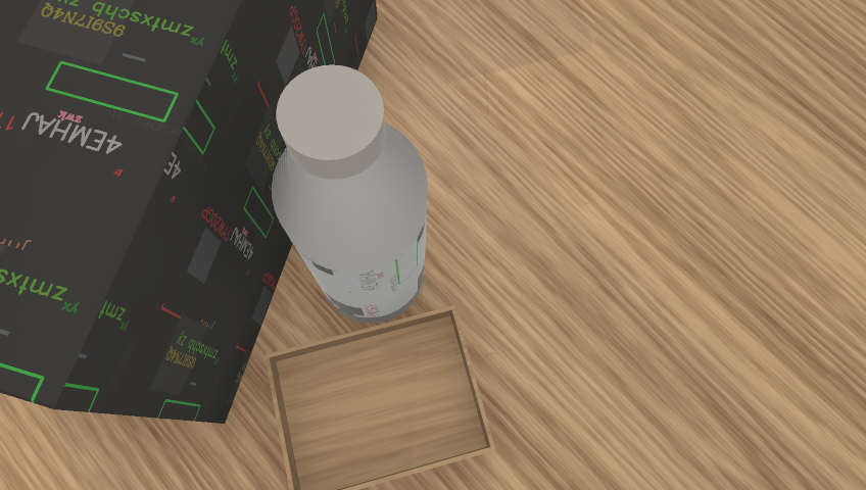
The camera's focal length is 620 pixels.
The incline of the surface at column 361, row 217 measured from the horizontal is 66 deg.
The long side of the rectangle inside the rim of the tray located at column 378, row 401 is 0.094 m.
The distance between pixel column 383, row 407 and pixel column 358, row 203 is 0.154 m.
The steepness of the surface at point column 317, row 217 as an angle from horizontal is 66 deg.
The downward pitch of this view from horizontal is 72 deg.
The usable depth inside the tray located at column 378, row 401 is 0.016 m.
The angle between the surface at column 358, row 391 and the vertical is 90 deg.
